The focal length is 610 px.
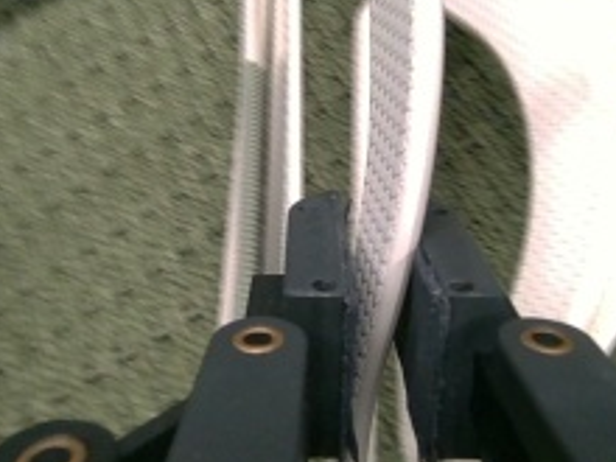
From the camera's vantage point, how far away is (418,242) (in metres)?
0.088

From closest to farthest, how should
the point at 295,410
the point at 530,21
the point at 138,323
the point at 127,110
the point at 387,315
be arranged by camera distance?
the point at 295,410 < the point at 387,315 < the point at 530,21 < the point at 138,323 < the point at 127,110

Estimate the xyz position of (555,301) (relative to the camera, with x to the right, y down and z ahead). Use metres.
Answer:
(0.040, 0.011, 0.099)

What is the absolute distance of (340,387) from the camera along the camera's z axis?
0.264ft

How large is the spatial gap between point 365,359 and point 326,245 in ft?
0.058

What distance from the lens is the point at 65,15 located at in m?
0.275

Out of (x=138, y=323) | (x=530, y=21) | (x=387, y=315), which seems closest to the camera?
(x=387, y=315)

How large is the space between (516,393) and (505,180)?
0.155m

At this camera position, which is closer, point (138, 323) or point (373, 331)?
point (373, 331)

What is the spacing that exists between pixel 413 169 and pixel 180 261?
0.151 m

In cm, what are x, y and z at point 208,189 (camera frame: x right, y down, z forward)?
(-3.8, -1.6, 23.0)

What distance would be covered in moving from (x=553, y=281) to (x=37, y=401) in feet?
0.591

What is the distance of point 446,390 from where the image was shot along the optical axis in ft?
0.258

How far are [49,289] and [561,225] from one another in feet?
0.614

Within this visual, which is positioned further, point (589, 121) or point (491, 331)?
point (589, 121)

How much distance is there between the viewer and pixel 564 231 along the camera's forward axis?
0.334ft

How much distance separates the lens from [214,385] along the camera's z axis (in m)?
0.065

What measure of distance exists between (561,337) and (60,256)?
20.0 centimetres

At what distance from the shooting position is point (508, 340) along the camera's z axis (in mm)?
72

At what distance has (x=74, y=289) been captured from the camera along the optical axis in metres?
0.224

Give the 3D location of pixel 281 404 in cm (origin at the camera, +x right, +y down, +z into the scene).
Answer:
(-0.3, 1.7, 6.2)

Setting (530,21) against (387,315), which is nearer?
(387,315)

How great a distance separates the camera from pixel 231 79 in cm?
24.8
